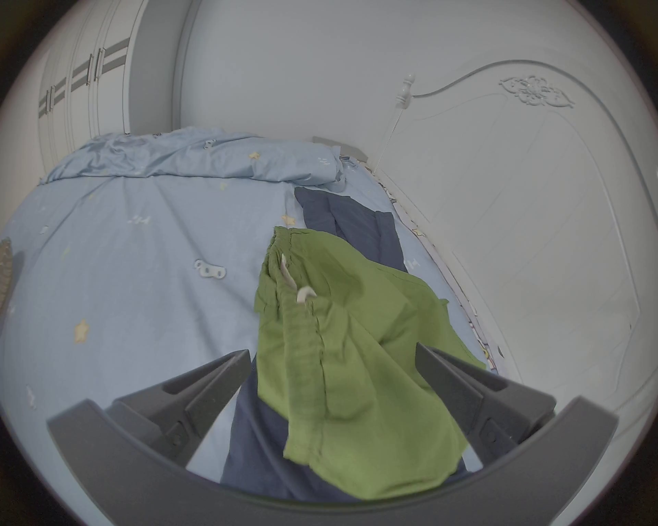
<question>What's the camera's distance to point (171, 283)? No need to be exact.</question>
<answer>around 0.20 m</answer>
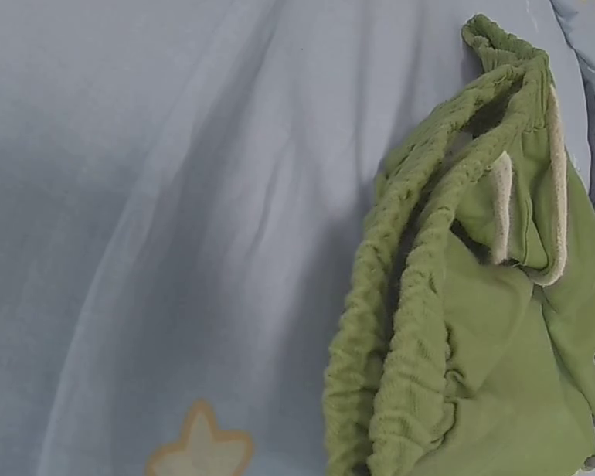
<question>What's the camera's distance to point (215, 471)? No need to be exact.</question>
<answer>around 0.10 m</answer>
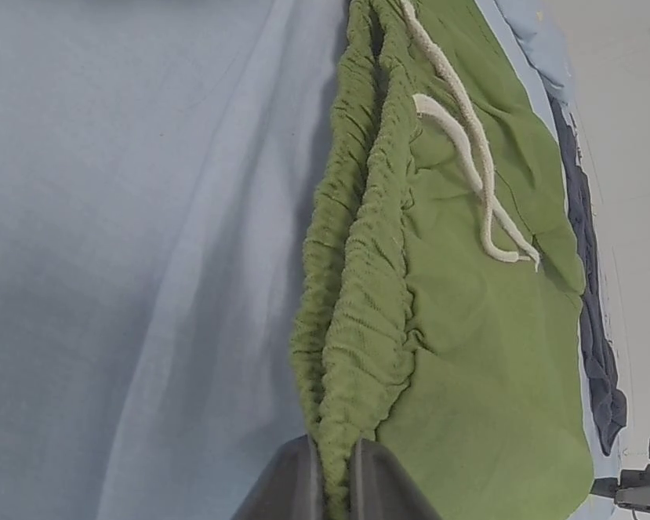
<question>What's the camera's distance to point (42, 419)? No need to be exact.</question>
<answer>around 0.07 m</answer>
